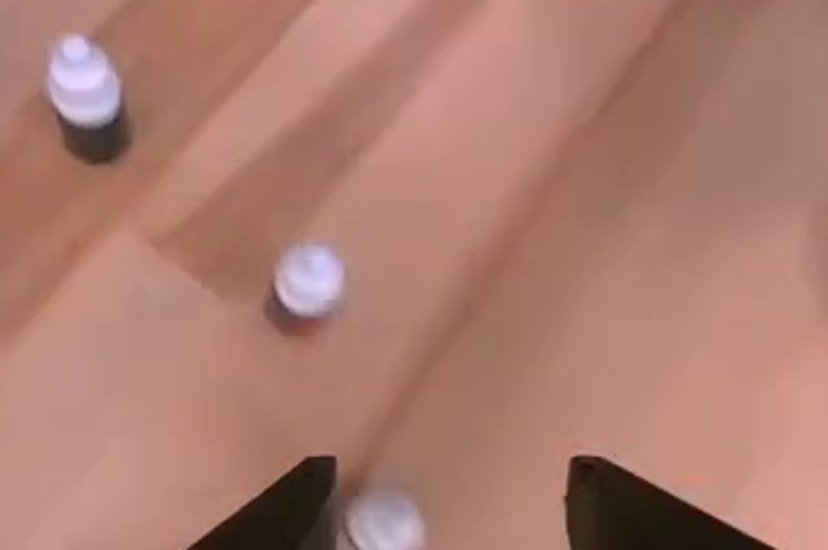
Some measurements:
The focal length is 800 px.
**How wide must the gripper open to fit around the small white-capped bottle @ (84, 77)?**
1.7 cm or so.

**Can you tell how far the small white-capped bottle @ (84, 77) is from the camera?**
Roughly 19.8 cm.

